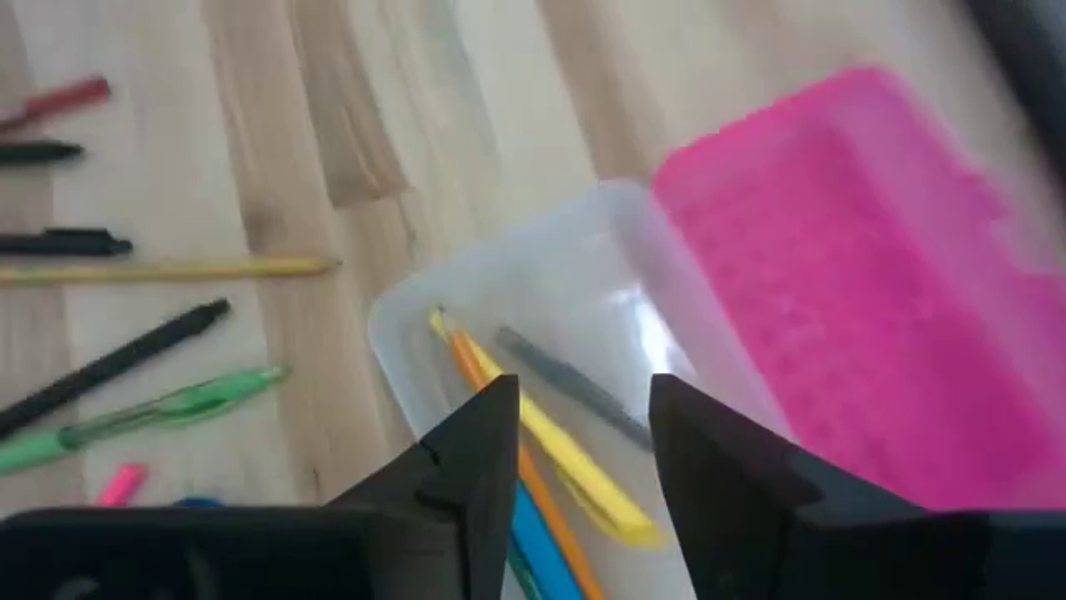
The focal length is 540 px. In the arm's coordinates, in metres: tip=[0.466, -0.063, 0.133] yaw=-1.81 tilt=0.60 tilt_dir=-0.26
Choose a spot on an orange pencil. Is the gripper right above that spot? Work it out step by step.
Orange pencil: at (547, 504)
Going straight down, the gripper lands at: (554, 419)
Error right in the image ≈ -0.003 m
Error up in the image ≈ -0.035 m
Image right, in the arm's axes = (cos(yaw), sin(yaw)) = (cos(-1.81), sin(-1.81)) = (-0.237, -0.972)
Image up, in the arm's axes = (-sin(yaw), cos(yaw)) = (0.972, -0.237)
Move = error right × image right + error up × image up = -0.003 × (-0.237, -0.972) + (-0.035) × (0.972, -0.237) = (-0.033, 0.011) m
Goal = tip + move = (0.466, -0.063) + (-0.033, 0.011) = (0.433, -0.052) m
Length of the move = √((-0.033)² + 0.011²) = 0.035 m
Lined up (within 0.02 m)? 0.035 ≥ 0.02, so no
